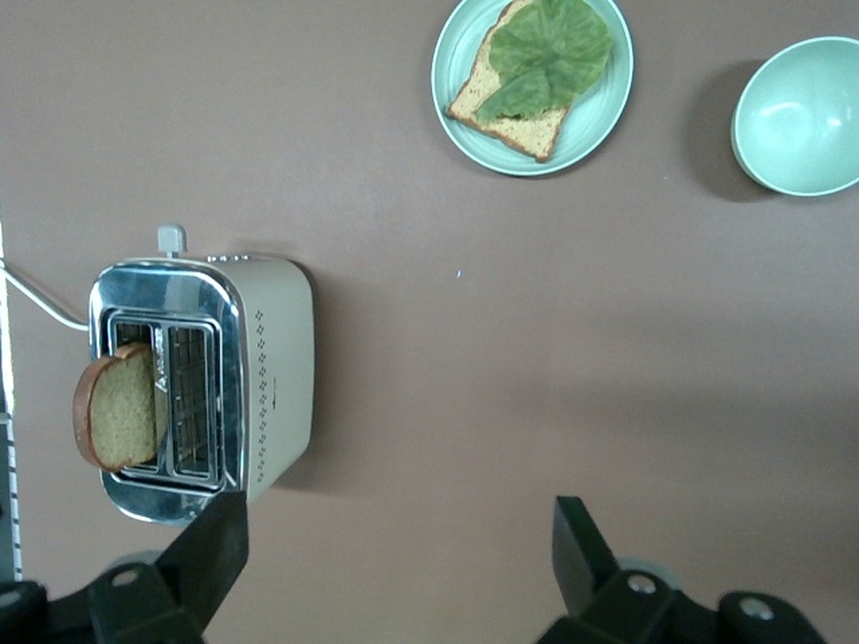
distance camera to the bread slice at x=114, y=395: 44 cm
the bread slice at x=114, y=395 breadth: 7 cm
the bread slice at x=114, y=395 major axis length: 10 cm
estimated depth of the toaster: 44 cm
